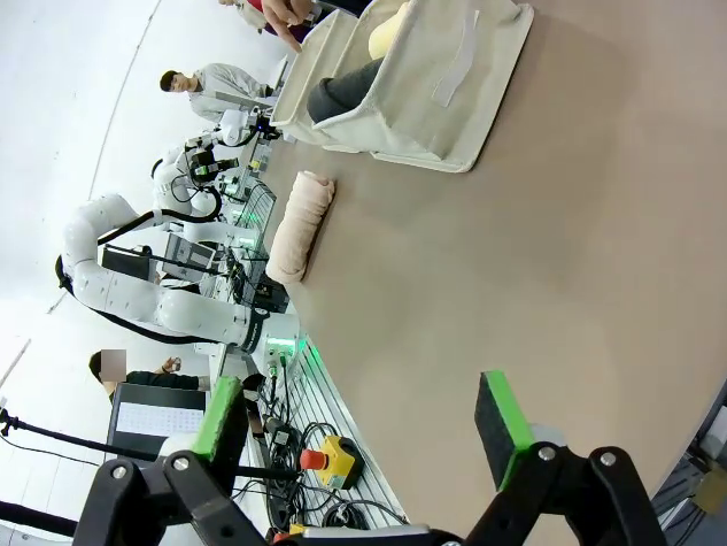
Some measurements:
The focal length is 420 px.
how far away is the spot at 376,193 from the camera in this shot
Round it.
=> About 62cm.
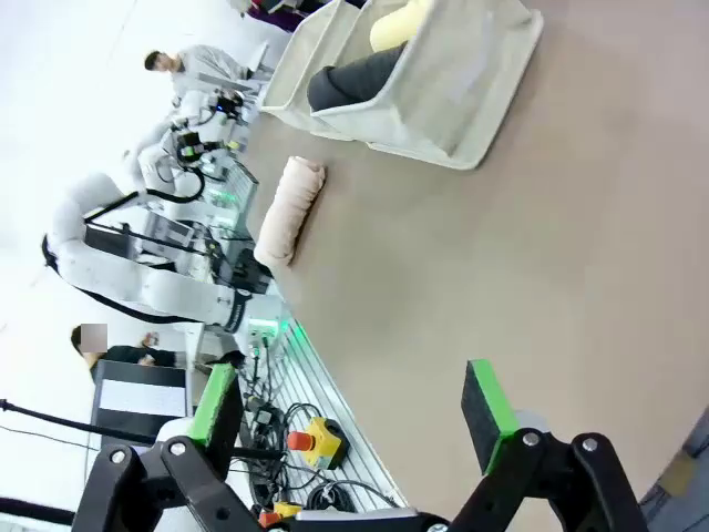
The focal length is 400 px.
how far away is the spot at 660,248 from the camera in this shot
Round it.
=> About 22cm.
